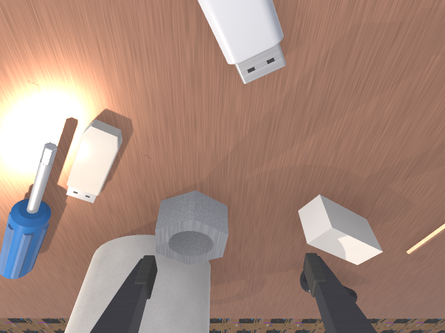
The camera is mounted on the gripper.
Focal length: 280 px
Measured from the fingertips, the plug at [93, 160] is 83 mm away.
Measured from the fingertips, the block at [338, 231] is 58 mm away.
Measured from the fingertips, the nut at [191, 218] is 30 mm away.
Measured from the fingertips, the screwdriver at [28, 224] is 106 mm away.
